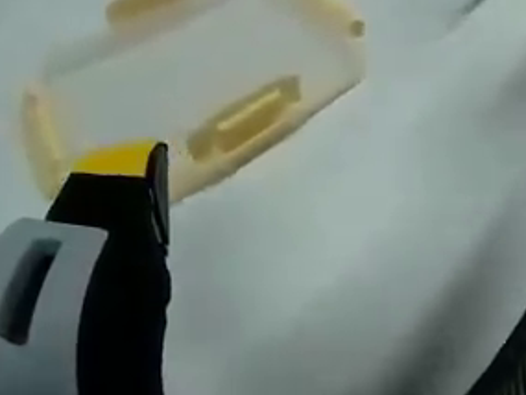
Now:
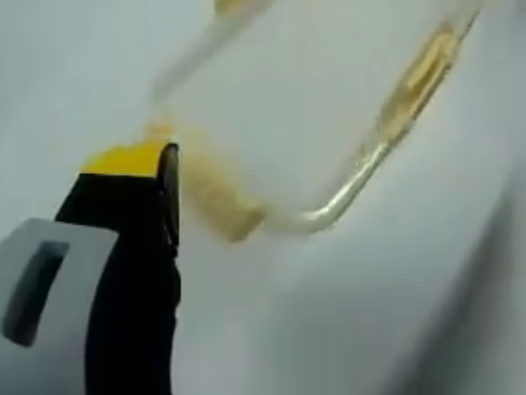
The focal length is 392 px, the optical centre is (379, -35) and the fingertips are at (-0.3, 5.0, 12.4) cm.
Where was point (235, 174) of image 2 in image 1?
[69, 154]
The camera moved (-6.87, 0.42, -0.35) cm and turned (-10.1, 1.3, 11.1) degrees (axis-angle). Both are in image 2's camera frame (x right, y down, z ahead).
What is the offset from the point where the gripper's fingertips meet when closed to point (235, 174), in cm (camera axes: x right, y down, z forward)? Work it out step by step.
Same point in image 1: (69, 154)
Lens distortion: too large to triangulate
Estimated depth ≈ 14.8 cm
Right of the camera ≈ -6.4 cm
Down from the camera ≈ 9.3 cm
From the fingertips = (right, down, depth) - fingertips = (-6.4, 9.3, 14.8) - (-0.3, 5.0, 12.4) = (-6.1, 4.3, 2.4) cm
Between the fingers? no
